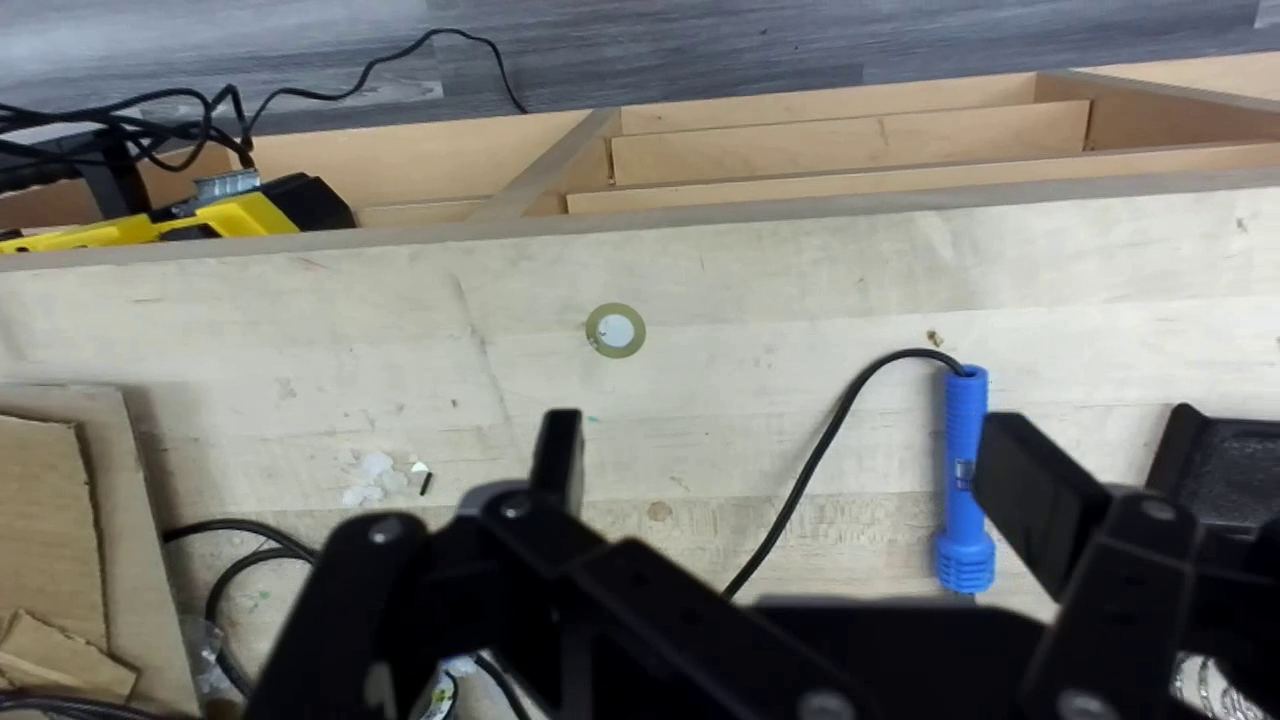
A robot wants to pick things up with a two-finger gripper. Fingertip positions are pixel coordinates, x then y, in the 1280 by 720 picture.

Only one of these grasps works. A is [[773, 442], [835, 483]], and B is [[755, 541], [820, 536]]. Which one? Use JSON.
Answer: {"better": "A", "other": "finger_hits_object"}

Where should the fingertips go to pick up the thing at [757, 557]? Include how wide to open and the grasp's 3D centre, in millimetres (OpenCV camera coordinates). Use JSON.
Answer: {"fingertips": [[763, 474], [813, 498]], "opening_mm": 28, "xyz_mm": [68, 59, 346]}

